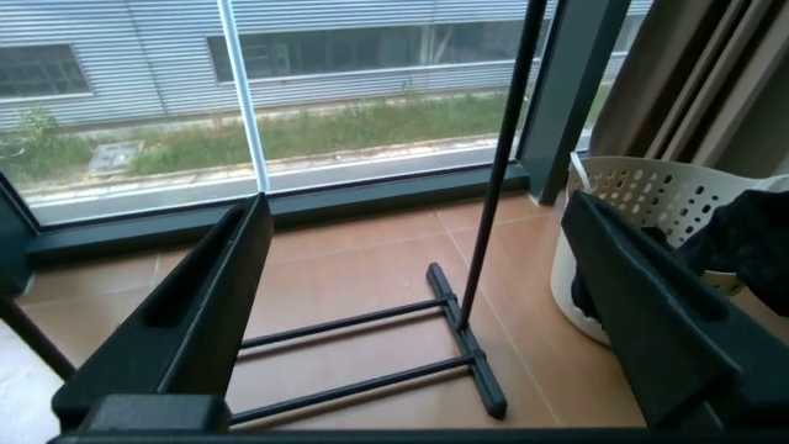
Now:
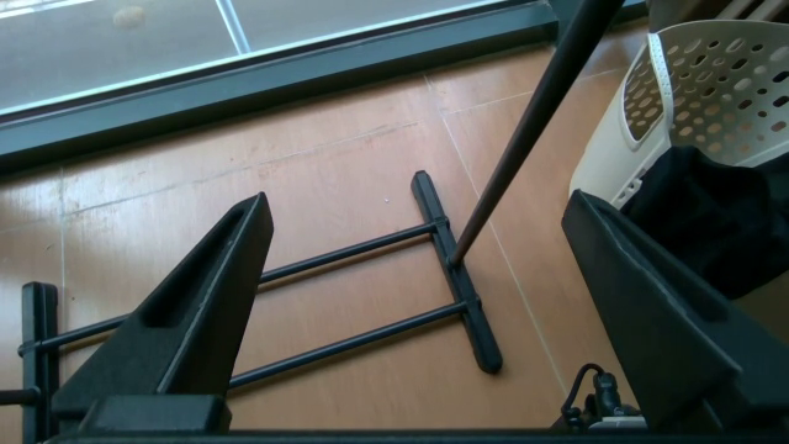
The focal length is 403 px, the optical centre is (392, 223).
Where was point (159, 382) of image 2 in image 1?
on the gripper
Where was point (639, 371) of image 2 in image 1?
on the gripper
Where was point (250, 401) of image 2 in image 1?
out of view
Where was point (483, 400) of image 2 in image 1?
out of view
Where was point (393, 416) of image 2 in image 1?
out of view
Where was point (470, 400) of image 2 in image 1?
out of view
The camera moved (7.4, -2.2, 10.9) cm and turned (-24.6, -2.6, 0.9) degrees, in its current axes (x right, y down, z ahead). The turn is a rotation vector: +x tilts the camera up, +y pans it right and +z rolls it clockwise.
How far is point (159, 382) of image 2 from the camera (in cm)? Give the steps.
In image 1: it moves with the camera, so can't triangulate
Estimated depth: about 9.8 cm
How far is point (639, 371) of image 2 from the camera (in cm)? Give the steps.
In image 1: it moves with the camera, so can't triangulate
Estimated depth: about 12.6 cm
